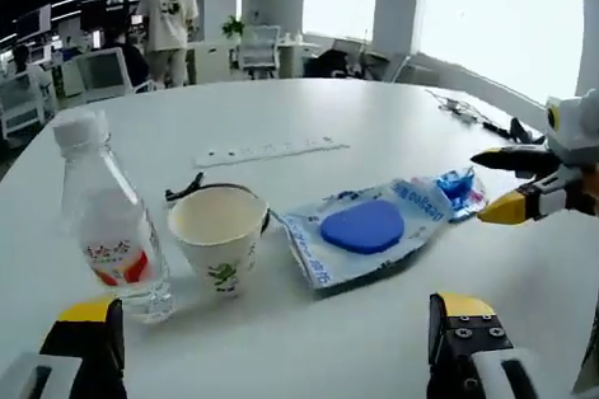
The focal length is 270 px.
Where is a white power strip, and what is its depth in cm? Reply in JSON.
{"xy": [271, 151], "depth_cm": 46.5}
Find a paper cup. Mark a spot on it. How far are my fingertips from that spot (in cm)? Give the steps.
Where the fingertips would meet: at (262, 289), depth: about 12.4 cm
Paper cup: at (214, 223), depth: about 21.1 cm
Forward = object depth - fingertip depth = 21.1 - 12.4 = 8.7 cm
Right of the fingertips: about -4.0 cm
Down from the fingertips: about -2.1 cm
Distance = sqrt(forward^2 + right^2 + down^2) = sqrt(8.7^2 + (-4.0)^2 + (-2.1)^2) = 9.8 cm
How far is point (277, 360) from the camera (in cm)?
17.7
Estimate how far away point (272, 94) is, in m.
0.791
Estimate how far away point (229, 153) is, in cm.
45.5
